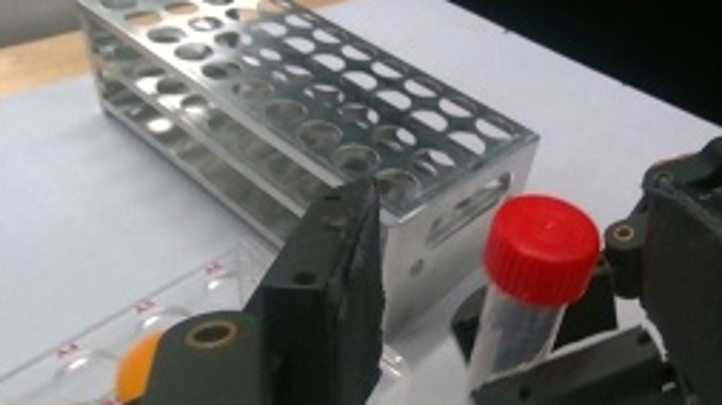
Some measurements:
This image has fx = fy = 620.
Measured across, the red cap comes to 19mm.
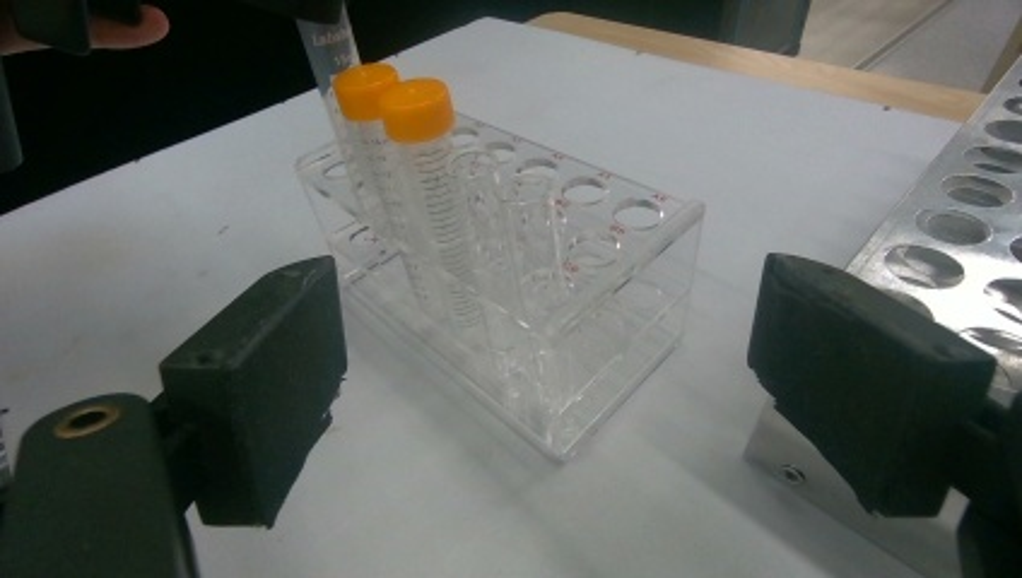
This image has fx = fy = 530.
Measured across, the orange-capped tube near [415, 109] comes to 19mm.
